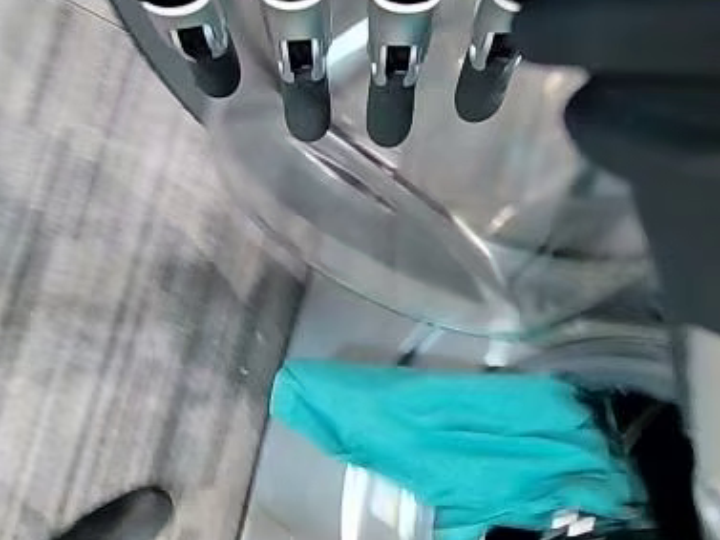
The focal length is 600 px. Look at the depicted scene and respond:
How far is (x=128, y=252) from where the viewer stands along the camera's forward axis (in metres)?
0.585

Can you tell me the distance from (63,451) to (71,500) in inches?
1.95

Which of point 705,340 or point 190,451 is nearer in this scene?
point 705,340

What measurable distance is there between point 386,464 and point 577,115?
18.63 inches

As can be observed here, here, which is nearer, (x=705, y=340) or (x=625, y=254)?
(x=705, y=340)

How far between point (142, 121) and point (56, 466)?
0.339 meters

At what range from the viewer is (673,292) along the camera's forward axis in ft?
0.256

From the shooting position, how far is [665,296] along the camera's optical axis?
3.20 inches

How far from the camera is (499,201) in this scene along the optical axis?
1.058 ft

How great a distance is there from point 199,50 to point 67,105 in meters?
0.470

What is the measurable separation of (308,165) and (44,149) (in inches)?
12.64

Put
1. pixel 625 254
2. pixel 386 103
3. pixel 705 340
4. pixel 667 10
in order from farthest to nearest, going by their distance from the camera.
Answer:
1. pixel 625 254
2. pixel 386 103
3. pixel 705 340
4. pixel 667 10

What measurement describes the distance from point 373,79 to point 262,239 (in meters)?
0.524

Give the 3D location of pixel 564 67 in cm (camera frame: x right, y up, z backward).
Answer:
(2.3, 2.3, -6.8)

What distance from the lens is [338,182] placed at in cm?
34.9

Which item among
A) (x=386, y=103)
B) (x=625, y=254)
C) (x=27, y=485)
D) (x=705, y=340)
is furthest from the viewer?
(x=27, y=485)

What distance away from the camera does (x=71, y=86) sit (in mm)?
539

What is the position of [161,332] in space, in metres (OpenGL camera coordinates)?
(-0.203, -0.065, -0.609)

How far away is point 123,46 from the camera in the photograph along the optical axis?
22.08 inches

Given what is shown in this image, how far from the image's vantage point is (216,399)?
2.139ft

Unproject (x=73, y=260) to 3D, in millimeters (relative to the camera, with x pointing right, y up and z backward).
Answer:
(-269, 9, -557)

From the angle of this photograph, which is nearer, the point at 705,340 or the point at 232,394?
the point at 705,340

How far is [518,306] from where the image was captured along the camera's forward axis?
36.1 cm
